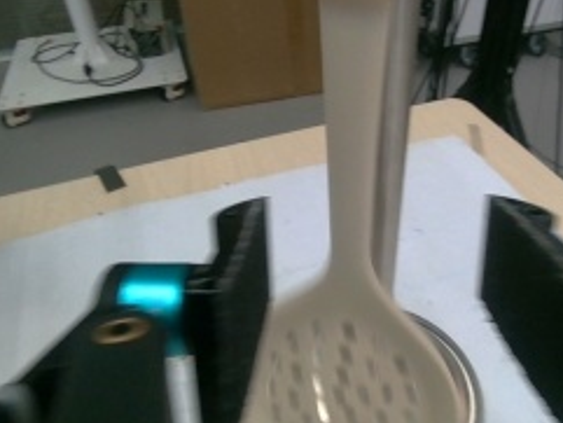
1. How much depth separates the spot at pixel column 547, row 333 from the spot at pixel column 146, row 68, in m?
approximately 1.96 meters
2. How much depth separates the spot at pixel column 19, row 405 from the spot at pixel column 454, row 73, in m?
approximately 1.95 meters
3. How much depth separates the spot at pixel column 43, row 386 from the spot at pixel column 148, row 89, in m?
approximately 2.00 meters
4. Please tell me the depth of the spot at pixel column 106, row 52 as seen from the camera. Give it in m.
approximately 2.08 meters
